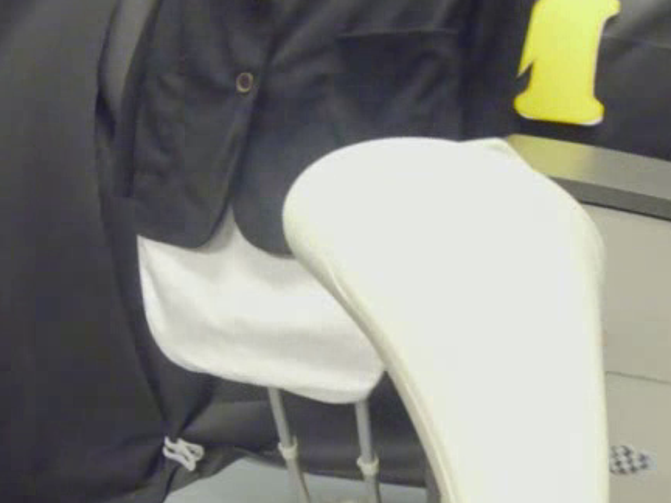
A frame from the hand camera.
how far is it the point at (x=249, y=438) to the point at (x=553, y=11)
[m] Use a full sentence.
Measured in 3D, the distance from the point at (x=249, y=438) to the point at (x=553, y=11) is 1.530m.
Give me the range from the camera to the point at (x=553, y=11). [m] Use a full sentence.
In camera coordinates, the point at (x=553, y=11) has a depth of 0.733m.
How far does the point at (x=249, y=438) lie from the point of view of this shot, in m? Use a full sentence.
The distance from the camera to the point at (x=249, y=438) comes out to 1.545m.
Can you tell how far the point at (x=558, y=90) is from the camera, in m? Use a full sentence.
The point at (x=558, y=90) lies at roughly 0.777m from the camera.
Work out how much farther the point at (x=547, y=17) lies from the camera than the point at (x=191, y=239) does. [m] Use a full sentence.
The depth offset of the point at (x=547, y=17) relative to the point at (x=191, y=239) is 0.223m.
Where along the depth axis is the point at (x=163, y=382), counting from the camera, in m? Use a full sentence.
In this image, the depth of the point at (x=163, y=382) is roughly 1.446m.
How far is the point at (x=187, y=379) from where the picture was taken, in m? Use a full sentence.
In this image, the depth of the point at (x=187, y=379) is roughly 1.477m.
